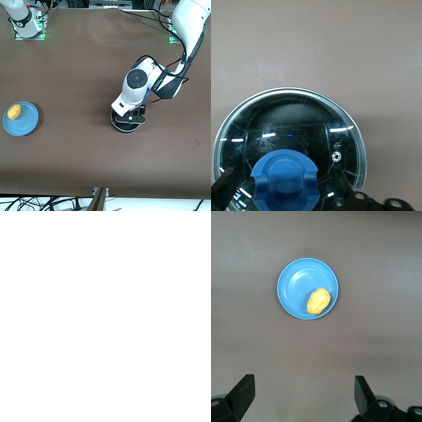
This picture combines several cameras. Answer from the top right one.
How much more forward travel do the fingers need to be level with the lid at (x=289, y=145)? The lid at (x=289, y=145) lies ahead of the gripper tips, along the gripper axis, by 4.3 cm.
